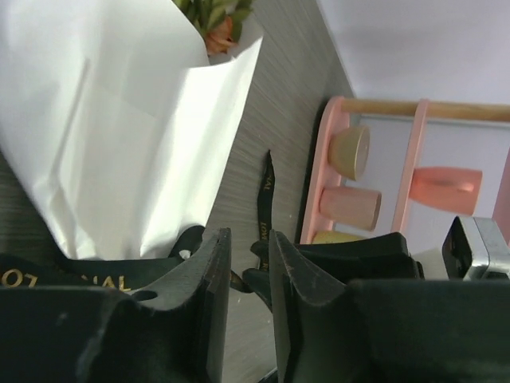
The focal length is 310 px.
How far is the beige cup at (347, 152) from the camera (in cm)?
61.4
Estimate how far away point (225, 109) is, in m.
0.229
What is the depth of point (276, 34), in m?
0.433
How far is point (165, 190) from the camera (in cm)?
19.5
